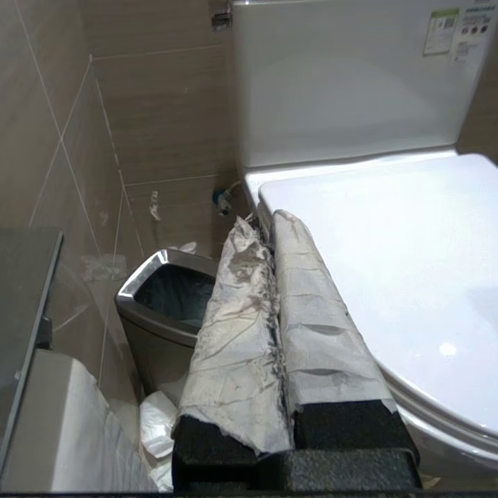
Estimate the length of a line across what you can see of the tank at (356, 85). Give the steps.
Physical size ≈ 39.8 cm
Edge pixels: (233, 85), (475, 85)
Size in the image = 475 − 233 = 242 px
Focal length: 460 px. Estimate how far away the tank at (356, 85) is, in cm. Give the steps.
Distance = focal length × physical size / size in the image = 460 × 39.8 / 242 = 75.7 cm
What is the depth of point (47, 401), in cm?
30.6
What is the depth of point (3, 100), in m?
0.470
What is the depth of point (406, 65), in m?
0.723
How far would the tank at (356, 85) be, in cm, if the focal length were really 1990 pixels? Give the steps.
Distance = focal length × physical size / size in the image = 1990 × 39.8 / 242 = 327.3 cm
